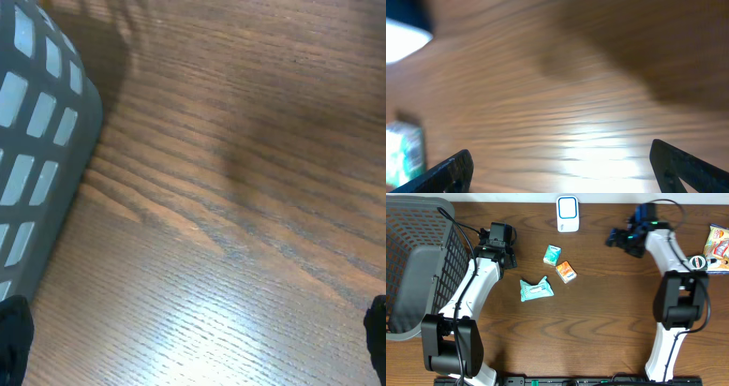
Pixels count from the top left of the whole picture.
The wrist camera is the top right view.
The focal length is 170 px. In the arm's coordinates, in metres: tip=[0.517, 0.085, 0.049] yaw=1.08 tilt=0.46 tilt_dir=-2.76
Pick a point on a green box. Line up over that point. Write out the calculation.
Green box: pixel (405, 150)
Going straight down, the gripper lands at: (579, 128)
Offset right in the image ≈ -0.202 m
Offset up in the image ≈ -0.046 m
Image right, in the arm's axes = (cos(yaw), sin(yaw)) = (cos(1.08), sin(1.08)) = (0.471, 0.882)
Image up, in the arm's axes = (-sin(yaw), cos(yaw)) = (-0.882, 0.471)
Move = offset right · image right + offset up · image up = -0.202 · (0.471, 0.882) + (-0.046) · (-0.882, 0.471) = (-0.055, -0.200) m
New position = tip + move = (0.517, 0.085) + (-0.055, -0.200) = (0.462, -0.115) m
Distance to move = √((-0.055)² + (-0.200)²) = 0.207 m
Lined up before the move (within 0.02 m)? 0.207 ≥ 0.02, so no
